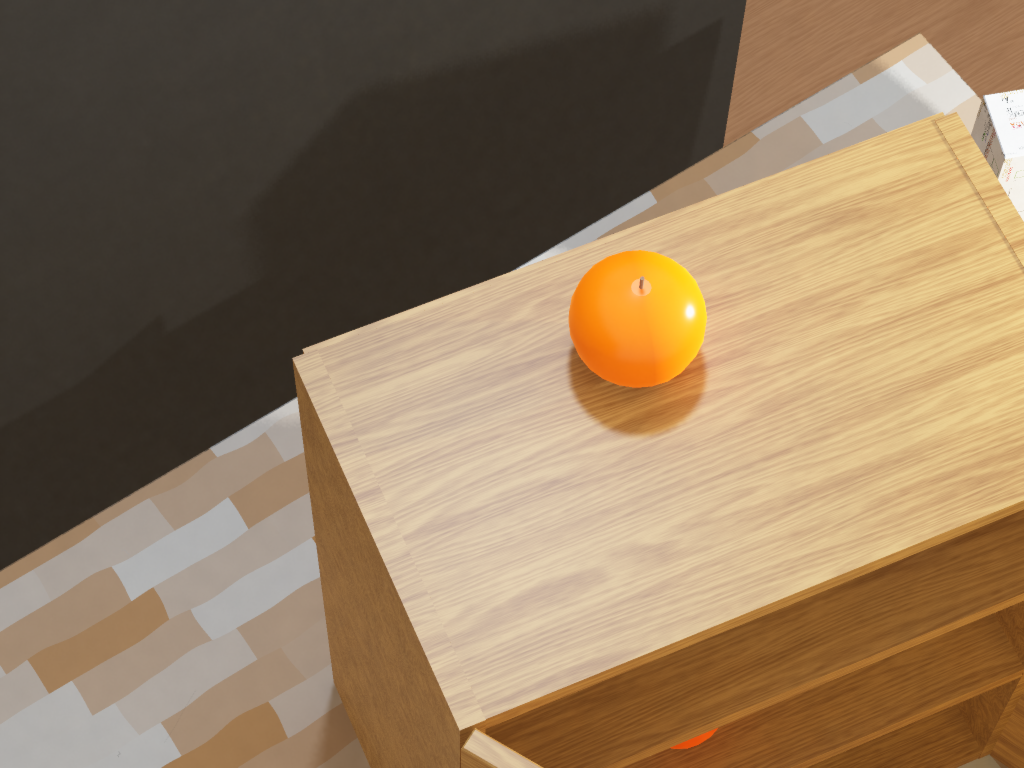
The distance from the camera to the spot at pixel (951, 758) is 192cm.
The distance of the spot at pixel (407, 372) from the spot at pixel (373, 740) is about 43cm.
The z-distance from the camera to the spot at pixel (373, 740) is 183cm.
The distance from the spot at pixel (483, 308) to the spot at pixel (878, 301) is 23cm.
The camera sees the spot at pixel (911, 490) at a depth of 146cm.
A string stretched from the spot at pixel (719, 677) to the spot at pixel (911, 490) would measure 20cm.
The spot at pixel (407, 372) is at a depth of 149cm.
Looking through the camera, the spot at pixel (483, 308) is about 151cm away.
